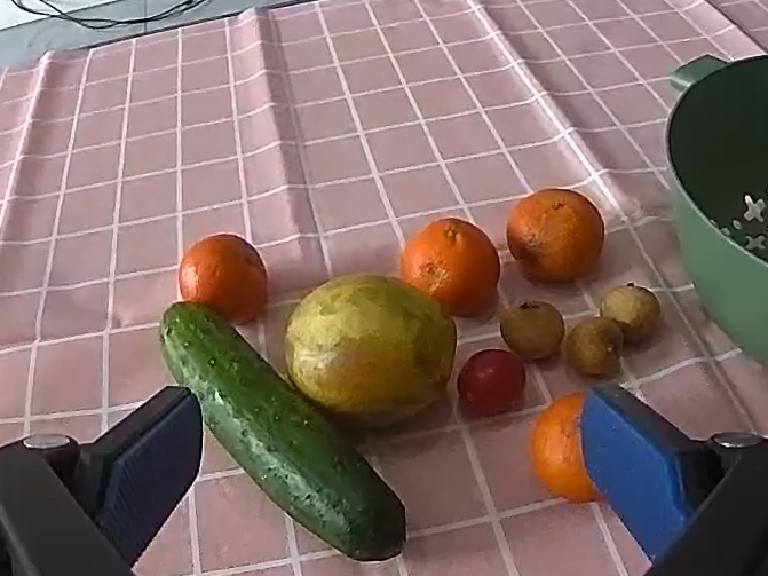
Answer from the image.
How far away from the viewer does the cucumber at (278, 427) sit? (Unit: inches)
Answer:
Roughly 12.1 in.
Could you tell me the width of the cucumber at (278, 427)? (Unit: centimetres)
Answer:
Looks like 3.6 cm.
